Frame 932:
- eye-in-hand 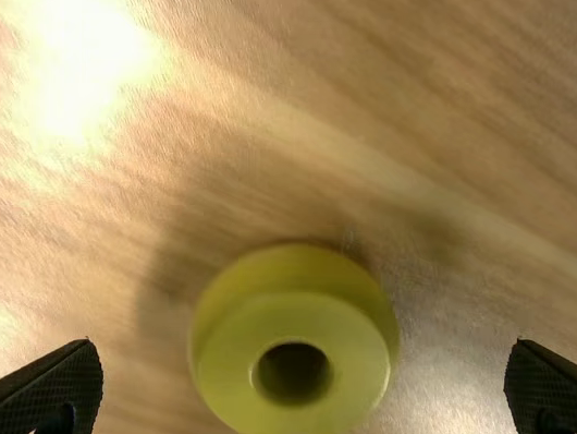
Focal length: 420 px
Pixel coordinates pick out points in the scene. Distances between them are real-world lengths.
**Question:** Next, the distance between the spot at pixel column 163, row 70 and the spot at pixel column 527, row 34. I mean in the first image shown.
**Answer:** About 7.8 cm.

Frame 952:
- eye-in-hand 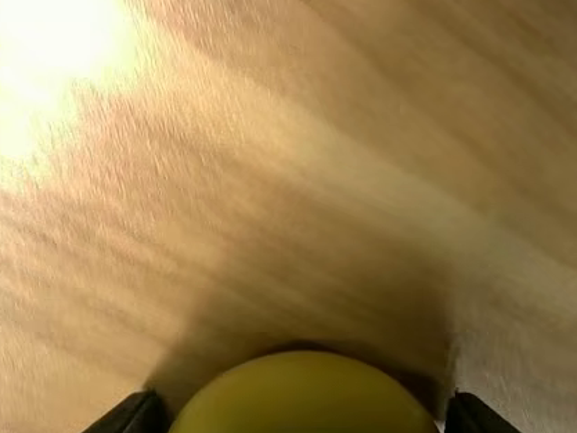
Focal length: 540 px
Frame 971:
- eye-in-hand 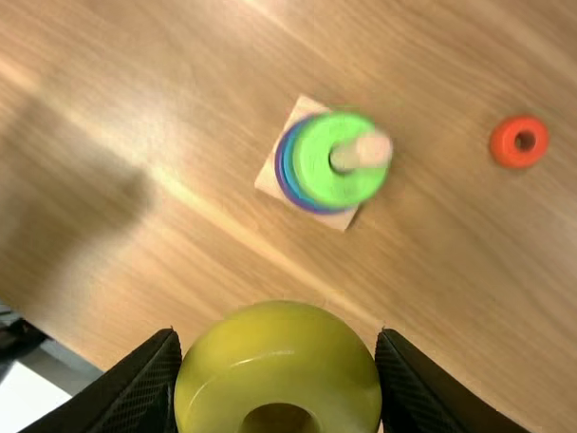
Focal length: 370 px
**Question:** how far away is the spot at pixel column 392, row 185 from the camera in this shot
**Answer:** About 32.3 cm.

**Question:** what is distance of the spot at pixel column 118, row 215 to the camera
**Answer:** About 31.6 cm.

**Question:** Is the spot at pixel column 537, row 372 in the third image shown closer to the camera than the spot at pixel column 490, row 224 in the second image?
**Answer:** Nope.

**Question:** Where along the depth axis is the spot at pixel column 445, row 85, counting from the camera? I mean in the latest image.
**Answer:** About 31.4 cm.

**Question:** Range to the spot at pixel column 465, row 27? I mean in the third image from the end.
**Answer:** About 8.7 cm.

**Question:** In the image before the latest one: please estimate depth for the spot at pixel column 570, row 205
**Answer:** About 8.6 cm.

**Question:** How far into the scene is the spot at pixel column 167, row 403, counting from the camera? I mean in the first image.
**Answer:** About 12.3 cm.

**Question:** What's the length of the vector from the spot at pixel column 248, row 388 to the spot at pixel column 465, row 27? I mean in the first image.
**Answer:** About 9.1 cm.

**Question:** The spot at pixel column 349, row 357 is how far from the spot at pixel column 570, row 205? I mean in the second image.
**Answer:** About 4.4 cm.

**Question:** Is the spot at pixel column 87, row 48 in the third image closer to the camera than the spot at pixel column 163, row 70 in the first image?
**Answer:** Nope.

